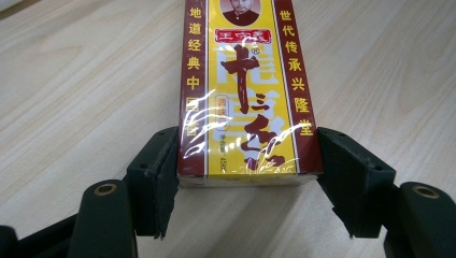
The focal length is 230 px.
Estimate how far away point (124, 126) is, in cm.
12.1
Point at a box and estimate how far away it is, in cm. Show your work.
Position in the image: (248, 142)
Opposite edges: (181, 92), (309, 92)
Size in pixels = 309 - 181 = 128 px
Physical size ~ 4.9 cm
Depth = focal length * physical size / size in pixels = 230 * 4.9 / 128 = 8.8 cm
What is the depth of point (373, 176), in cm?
6.6
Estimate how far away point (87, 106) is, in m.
0.123
